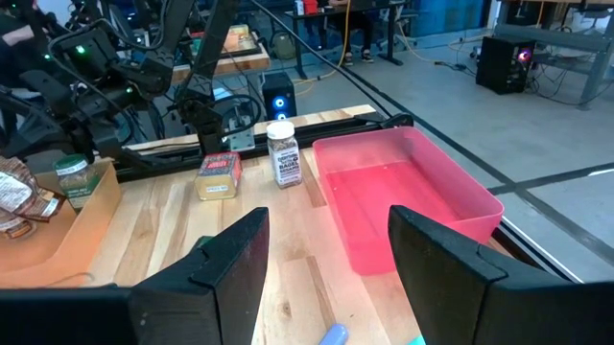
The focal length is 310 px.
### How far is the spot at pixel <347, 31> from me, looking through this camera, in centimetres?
Roughly 394.5 centimetres.

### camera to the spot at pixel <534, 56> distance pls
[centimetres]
Roughly 288.7 centimetres.

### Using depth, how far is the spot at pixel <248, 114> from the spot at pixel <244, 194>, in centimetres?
It's about 20.2 centimetres.

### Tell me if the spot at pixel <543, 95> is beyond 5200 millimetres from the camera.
no

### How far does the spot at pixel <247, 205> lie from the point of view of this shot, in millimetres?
Roughly 533 millimetres from the viewpoint.

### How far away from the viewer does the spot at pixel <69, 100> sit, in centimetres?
Somewhere near 44.9 centimetres.

